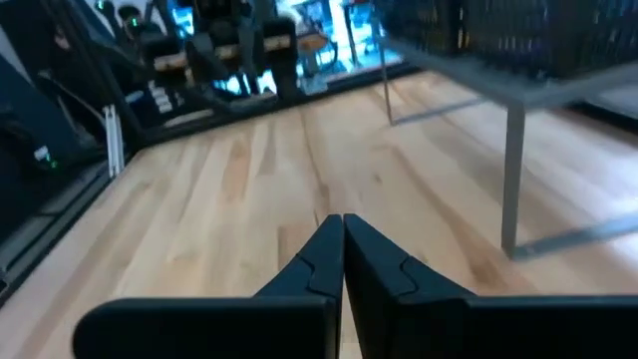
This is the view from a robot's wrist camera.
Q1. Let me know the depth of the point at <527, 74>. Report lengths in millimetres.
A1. Around 205 millimetres

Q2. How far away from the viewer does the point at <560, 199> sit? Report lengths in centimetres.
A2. Around 30.0 centimetres

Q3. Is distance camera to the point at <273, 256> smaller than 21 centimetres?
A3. No

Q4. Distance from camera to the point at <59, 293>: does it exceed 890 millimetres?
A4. No

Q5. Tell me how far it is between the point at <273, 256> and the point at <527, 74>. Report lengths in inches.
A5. Around 10.3 inches

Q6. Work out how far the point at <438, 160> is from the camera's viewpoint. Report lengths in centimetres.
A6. Around 40.5 centimetres

